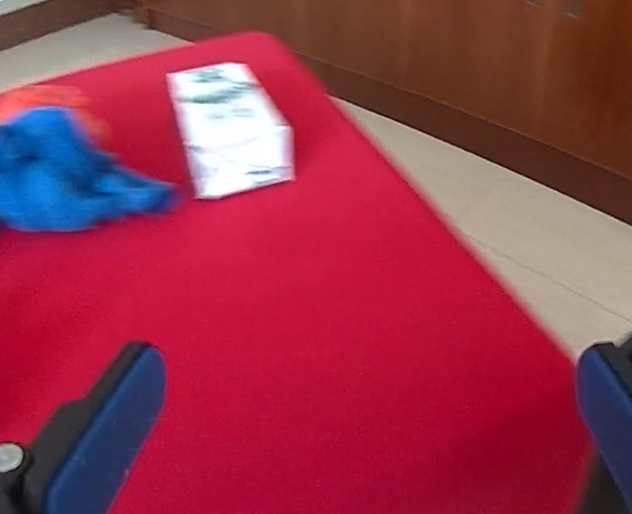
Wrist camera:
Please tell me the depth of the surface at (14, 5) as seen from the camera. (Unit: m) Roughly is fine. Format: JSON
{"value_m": 2.13}
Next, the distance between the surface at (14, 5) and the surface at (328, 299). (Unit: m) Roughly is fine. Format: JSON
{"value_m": 2.76}
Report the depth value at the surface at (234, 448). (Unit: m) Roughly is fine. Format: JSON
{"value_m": 0.19}
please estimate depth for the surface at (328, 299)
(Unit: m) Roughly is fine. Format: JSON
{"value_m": 0.24}
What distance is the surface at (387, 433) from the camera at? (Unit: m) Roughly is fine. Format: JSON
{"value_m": 0.19}
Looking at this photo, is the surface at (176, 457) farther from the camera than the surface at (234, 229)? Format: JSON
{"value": false}
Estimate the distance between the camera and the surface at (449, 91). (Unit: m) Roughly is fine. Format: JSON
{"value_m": 1.16}
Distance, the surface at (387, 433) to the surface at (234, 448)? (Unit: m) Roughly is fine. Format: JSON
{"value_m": 0.06}
